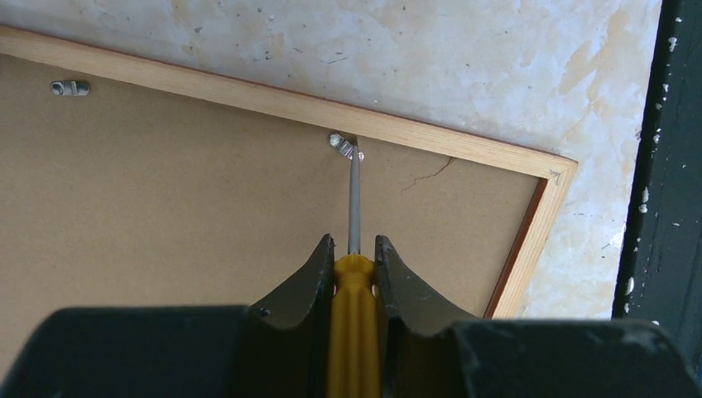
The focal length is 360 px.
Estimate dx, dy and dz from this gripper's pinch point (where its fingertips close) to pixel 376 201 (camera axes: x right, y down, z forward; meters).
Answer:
(0.012, -0.017, 0.074)

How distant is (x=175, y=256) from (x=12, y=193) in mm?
105

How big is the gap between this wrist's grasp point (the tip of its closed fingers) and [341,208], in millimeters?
77

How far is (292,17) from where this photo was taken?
0.651 ft

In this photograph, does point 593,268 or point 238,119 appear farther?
point 593,268

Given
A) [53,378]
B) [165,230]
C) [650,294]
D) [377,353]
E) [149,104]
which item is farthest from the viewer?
[650,294]

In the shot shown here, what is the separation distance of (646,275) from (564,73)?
0.513ft

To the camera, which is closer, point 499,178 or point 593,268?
point 499,178

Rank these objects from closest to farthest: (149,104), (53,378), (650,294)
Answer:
(53,378) → (149,104) → (650,294)

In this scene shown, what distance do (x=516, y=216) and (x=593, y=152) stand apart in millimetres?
62

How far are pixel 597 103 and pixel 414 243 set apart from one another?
0.139m

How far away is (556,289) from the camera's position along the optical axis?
25.4cm

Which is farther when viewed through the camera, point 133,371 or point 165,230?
point 165,230

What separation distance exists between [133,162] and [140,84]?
1.94 inches

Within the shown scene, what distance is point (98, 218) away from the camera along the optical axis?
0.743 feet

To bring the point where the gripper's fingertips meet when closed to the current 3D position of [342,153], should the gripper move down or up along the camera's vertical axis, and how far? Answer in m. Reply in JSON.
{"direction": "up", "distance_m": 0.046}

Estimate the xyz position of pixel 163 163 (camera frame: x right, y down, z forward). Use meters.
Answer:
(-0.117, -0.021, 0.216)

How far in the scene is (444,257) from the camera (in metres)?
0.235

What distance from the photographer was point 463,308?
0.247m

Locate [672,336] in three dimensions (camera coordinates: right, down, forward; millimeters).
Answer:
(231, 100, 259)

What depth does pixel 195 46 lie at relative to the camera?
203 millimetres

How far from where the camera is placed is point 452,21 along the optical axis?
7.82 inches

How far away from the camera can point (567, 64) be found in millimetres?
205

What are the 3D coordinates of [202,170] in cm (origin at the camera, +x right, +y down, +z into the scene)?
(-9.4, -1.7, 21.7)

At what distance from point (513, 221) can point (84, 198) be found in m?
0.272

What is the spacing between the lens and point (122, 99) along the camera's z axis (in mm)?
204

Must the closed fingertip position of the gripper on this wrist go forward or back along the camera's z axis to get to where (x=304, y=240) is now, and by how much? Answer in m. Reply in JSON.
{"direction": "forward", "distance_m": 0.082}
